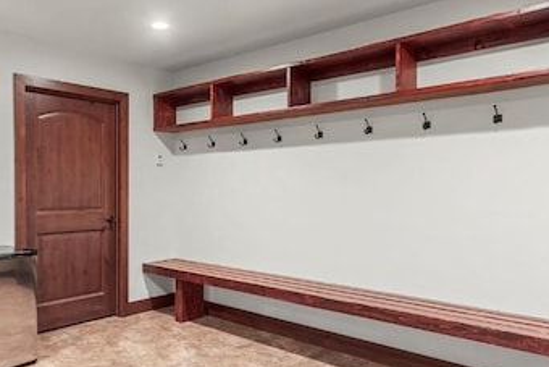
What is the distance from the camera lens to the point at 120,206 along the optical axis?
4593 millimetres

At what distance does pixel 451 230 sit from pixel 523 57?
1.12 meters

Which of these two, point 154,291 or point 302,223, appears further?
point 154,291

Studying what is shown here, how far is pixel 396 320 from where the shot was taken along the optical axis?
3081mm

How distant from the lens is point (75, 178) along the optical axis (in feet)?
14.1

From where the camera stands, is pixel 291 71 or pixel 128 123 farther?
pixel 128 123

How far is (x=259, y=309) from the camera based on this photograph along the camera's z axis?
4.40 m

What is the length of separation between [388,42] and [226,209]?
211 cm

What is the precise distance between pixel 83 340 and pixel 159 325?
2.36ft

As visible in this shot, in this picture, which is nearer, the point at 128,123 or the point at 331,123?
the point at 331,123

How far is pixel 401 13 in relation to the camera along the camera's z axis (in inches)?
140

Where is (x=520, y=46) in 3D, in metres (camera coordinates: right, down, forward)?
(1.43, -0.81, 3.09)

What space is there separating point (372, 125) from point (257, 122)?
1.06 m

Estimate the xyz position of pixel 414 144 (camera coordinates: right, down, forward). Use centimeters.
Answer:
(94, -27, 350)

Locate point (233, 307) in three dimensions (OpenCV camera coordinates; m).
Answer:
(-0.41, 1.17, 4.58)

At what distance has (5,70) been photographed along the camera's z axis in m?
3.69

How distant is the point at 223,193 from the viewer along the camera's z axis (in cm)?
464

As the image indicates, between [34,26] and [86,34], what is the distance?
392 millimetres

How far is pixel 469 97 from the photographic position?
326cm

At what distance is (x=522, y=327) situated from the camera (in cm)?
278

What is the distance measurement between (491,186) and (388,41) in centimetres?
113
